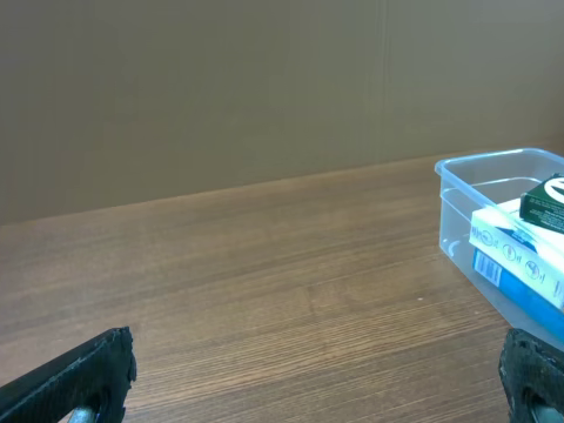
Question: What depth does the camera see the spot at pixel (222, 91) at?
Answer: The spot at pixel (222, 91) sits about 0.549 m away.

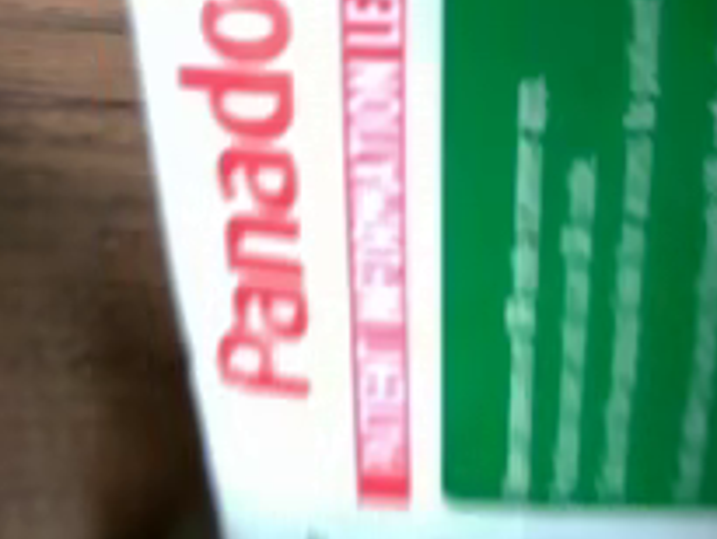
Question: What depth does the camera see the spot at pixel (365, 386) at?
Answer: The spot at pixel (365, 386) sits about 0.061 m away.

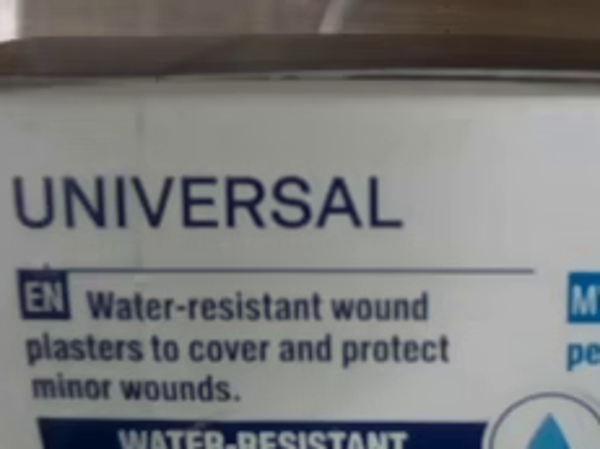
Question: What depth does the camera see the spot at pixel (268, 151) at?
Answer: The spot at pixel (268, 151) sits about 0.054 m away.

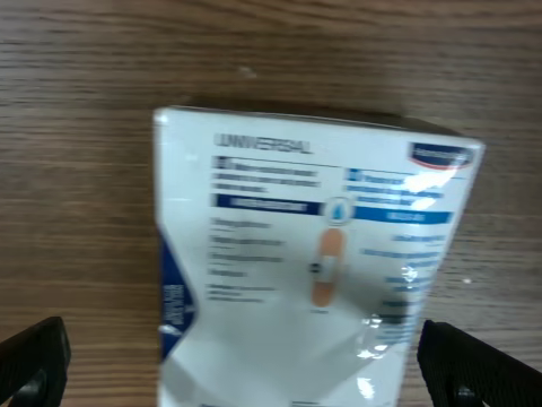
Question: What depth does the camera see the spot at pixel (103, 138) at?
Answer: The spot at pixel (103, 138) sits about 0.122 m away.

